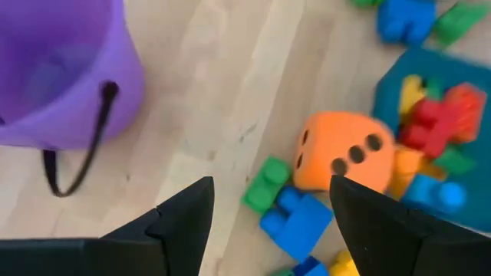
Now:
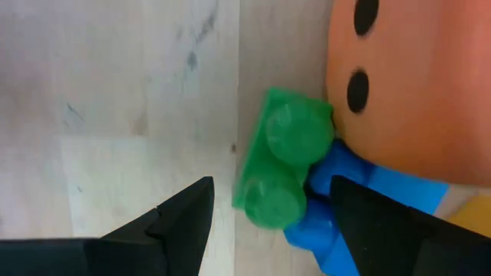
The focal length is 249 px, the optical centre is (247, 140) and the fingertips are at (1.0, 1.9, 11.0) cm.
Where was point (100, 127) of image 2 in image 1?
[194, 152]
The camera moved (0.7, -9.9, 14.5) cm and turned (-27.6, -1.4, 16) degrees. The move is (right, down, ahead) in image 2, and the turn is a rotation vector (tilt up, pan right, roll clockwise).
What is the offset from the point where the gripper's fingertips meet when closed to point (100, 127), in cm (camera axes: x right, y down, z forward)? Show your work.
Match in image 1: (194, 152)
Lens distortion: small
Without the rotation = (194, 152) rotated by (27.6, 1.4, -16) degrees = (184, 42)
Shift in y = 42 - 127 = -85 px
Pixels from centre = 42 - 140 = -98 px
Depth = (focal length · move down - pixels from centre · move ahead) / shift = (249 · (-9.9) - (-98) · 14.5) / (-85) = (-2465.1 - (-1421)) / (-85) = -1044.1 / (-85) = 12.3 cm
Right of the camera = (x - centre x) · depth / focal length = (100 - 247) · 12.3 / 249 = -7.3 cm
Down from the camera = (y - centre y) · depth / focal length = (127 - 140) · 12.3 / 249 = -0.6 cm
Offset = (right, down, depth) - fingertips = (-7.3, -0.6, 12.3) - (1.0, 1.9, 11.0) = (-8.3, -2.5, 1.3) cm
Would closing now pinch that exact spot? no
